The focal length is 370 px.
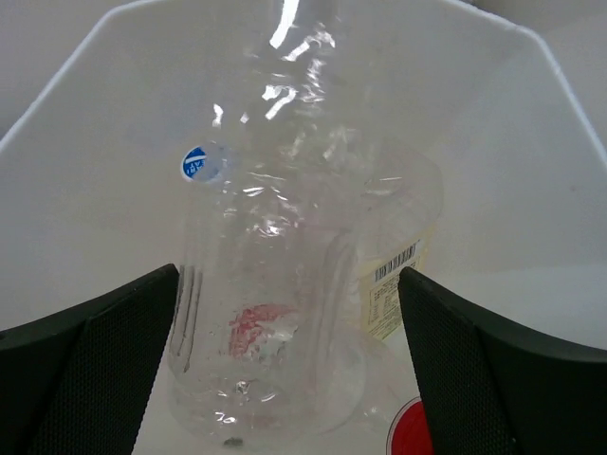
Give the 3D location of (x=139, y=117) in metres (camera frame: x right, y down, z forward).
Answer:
(-0.072, -0.051, 0.161)

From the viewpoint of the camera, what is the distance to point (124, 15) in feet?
0.44

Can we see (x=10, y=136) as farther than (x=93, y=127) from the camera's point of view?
No

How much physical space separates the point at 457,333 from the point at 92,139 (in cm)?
15.0

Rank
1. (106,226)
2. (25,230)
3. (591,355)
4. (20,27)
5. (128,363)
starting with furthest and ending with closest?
(20,27) > (106,226) > (25,230) > (128,363) > (591,355)

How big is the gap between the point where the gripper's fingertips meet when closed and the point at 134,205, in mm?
90

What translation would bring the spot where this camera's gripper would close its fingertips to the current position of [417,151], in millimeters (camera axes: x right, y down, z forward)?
(69, -61, 53)

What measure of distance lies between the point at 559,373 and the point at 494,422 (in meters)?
0.03

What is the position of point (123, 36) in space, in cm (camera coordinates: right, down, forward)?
(-6.8, -7.4, 13.8)

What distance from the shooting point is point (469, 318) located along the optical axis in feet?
0.30

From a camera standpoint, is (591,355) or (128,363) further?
(128,363)

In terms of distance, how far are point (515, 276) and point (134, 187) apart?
0.597ft

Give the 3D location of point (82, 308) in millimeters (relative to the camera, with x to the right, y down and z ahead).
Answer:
(-59, 20, 99)

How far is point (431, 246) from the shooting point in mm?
223

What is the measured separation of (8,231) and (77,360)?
7.4cm

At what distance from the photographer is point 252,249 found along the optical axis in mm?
216

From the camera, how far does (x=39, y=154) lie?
5.24 inches

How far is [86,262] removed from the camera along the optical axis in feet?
0.53

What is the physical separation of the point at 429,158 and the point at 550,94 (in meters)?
0.07

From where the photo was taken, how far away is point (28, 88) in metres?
0.37

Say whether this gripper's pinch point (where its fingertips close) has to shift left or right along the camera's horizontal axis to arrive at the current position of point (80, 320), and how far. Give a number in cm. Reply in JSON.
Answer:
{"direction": "left", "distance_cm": 4.8}

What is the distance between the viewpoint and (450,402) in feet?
0.32

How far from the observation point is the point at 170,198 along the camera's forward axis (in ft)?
0.66

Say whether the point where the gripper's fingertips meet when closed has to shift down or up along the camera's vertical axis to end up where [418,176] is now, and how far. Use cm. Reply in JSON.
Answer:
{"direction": "up", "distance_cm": 4.7}

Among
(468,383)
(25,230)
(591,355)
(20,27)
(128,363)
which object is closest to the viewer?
(591,355)

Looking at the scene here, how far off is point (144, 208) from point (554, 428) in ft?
0.60

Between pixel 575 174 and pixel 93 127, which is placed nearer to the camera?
pixel 575 174
